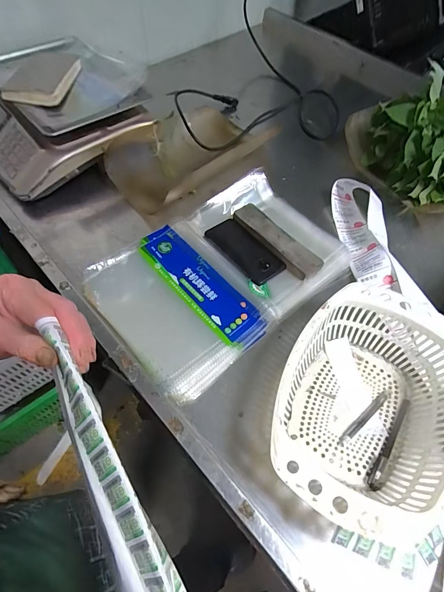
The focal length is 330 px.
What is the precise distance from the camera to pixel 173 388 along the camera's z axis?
1.522 ft

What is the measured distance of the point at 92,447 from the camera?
21.5cm

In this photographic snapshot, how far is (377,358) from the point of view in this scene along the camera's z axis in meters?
0.521

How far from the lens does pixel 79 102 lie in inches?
26.46

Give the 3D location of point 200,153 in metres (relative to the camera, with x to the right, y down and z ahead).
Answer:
(-0.050, -0.324, 0.767)

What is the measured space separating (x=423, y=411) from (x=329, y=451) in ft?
0.476

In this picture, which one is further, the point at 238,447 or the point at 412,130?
the point at 412,130

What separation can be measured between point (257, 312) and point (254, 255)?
0.128 metres

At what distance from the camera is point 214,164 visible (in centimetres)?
65.7

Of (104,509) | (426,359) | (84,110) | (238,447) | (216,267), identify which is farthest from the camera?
(84,110)

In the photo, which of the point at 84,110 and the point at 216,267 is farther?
the point at 84,110

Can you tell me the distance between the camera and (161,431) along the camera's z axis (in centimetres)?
110.5

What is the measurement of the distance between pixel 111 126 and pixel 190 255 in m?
0.333

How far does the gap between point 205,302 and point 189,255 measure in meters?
0.096

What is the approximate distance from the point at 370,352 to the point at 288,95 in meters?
0.791

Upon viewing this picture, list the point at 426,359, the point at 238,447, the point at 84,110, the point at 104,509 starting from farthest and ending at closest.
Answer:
the point at 84,110
the point at 426,359
the point at 238,447
the point at 104,509

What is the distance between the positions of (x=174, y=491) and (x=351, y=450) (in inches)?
32.22

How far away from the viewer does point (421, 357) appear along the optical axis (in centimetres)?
48.4

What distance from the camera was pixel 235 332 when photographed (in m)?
0.523

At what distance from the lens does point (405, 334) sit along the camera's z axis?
483 mm

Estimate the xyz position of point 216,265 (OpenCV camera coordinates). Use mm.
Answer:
(-10, -54, 591)

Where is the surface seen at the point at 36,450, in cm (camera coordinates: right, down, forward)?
(-63.3, 53.0, 106.1)

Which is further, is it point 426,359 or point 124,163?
point 124,163
